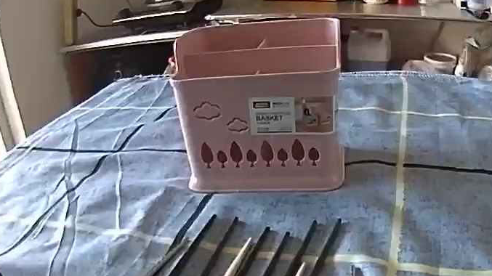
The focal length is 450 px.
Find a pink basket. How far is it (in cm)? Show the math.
Pixel: (256, 88)
Opposite edges: (177, 109), (336, 104)
Span in the image = sqrt((336 - 177)^2 + (109 - 104)^2) = 159 px
True span ≈ 14.0 cm
Depth = focal length * true span / span in the image = 450 * 14.0 / 159 = 39.6 cm
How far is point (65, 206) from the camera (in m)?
0.40
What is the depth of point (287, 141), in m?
0.39
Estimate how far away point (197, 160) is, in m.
0.41
